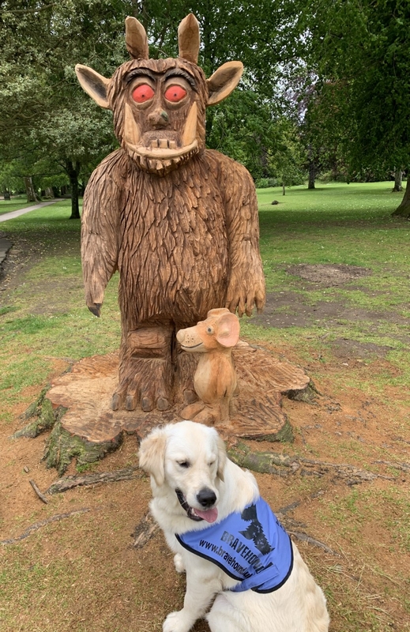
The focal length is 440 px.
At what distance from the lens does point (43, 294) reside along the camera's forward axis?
24.5 feet

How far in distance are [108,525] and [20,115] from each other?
32.5ft

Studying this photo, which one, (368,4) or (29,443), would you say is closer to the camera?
(29,443)

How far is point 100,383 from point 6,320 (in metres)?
3.59

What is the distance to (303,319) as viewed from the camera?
5.71 m

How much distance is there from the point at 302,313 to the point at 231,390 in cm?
368

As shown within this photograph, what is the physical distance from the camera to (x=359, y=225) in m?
13.0

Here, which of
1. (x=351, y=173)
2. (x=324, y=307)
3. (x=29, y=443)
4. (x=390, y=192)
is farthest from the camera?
(x=390, y=192)

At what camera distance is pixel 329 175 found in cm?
4456

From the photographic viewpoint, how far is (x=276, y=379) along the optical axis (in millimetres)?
3230

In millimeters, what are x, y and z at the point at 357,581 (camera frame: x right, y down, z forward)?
(652, 1138, 1903)

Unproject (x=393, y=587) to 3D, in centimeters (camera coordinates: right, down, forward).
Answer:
(80, 115, 189)

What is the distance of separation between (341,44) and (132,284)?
867 centimetres

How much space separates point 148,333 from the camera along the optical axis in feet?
9.06

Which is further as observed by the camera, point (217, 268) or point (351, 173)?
point (351, 173)

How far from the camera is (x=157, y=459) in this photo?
1559 millimetres

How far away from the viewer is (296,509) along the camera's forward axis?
2.28 m

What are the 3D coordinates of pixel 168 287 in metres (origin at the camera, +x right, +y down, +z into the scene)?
(-0.21, -0.16, 2.54)

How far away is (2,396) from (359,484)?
2.96 m

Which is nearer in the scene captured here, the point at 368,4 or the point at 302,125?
the point at 368,4

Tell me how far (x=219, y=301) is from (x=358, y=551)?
1.46 metres

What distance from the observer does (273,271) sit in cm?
832

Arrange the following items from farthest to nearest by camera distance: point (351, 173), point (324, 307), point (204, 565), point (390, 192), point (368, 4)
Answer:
1. point (390, 192)
2. point (351, 173)
3. point (368, 4)
4. point (324, 307)
5. point (204, 565)
